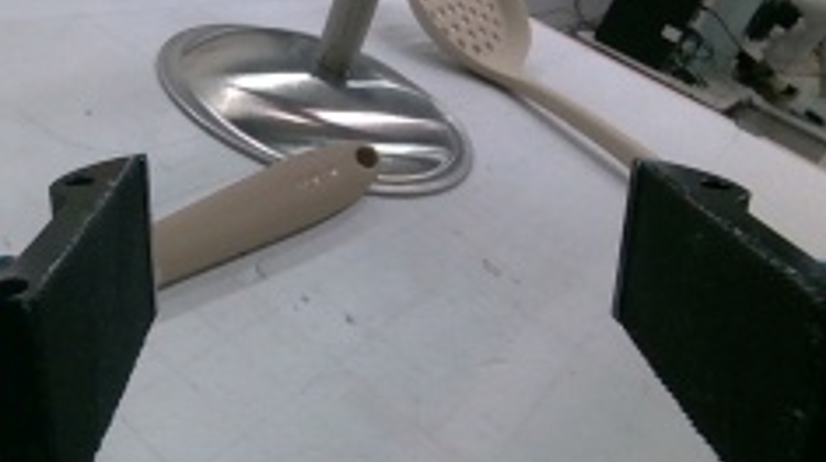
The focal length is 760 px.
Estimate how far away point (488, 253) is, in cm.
28.4
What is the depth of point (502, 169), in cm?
35.3
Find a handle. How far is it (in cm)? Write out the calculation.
Pixel: (313, 183)
Endpoints: (248, 180), (277, 240)
Apparent size = √((277 − 248)² + (240 − 180)²) = 67 px
Physical size ≈ 2.1 cm
Distance = focal length × physical size ÷ apparent size = 760 × 2.1 ÷ 67 = 23.8 cm
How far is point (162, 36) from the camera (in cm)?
35.8
